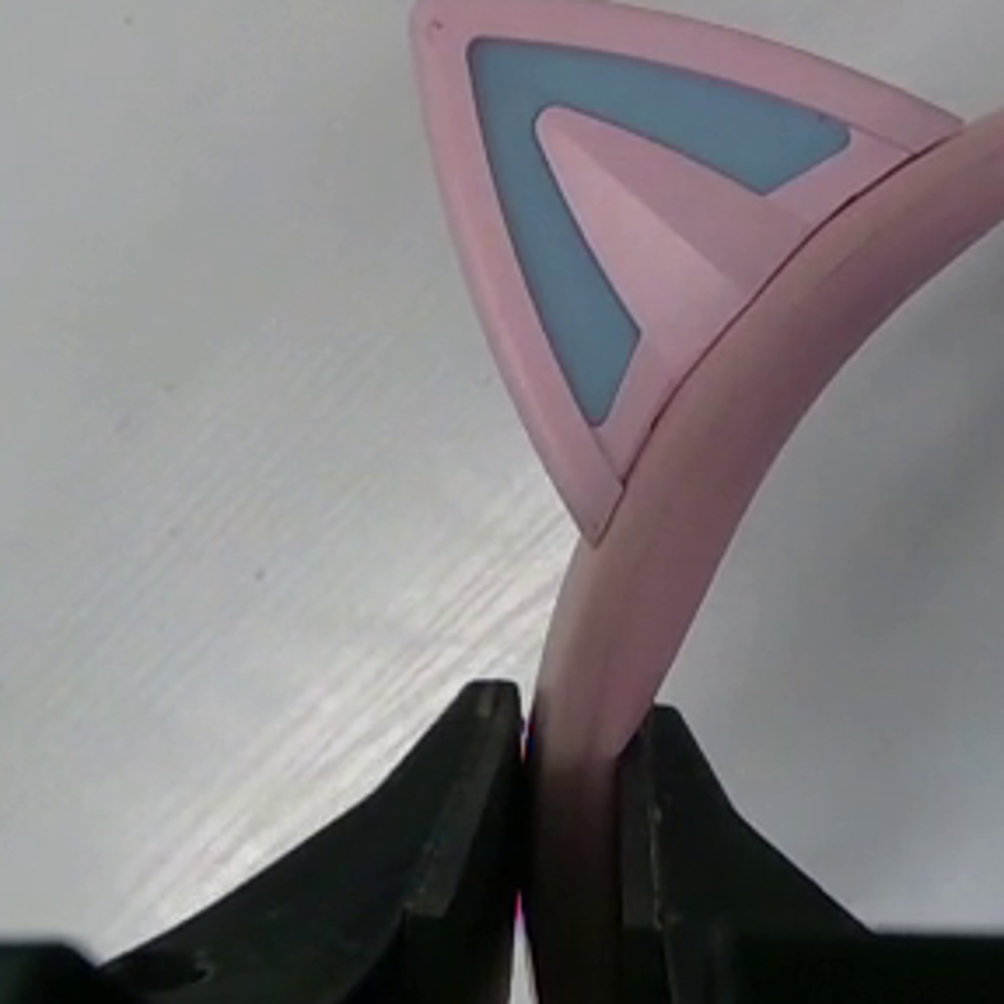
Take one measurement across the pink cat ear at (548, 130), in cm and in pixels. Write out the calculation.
Real size: about 4.1 cm
Edge pixels: (418, 16), (743, 302)
Size in the image = sqrt((743 - 418)^2 + (302 - 16)^2) = 433 px
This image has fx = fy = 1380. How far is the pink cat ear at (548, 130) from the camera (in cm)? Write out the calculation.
Distance = focal length * real size / size in the image = 1380 * 4.1 / 433 = 13.1 cm
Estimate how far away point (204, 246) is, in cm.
36.0
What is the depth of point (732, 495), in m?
0.13
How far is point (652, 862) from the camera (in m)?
0.10
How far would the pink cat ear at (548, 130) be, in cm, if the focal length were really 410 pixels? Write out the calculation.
Distance = focal length * real size / size in the image = 410 * 4.1 / 433 = 3.9 cm
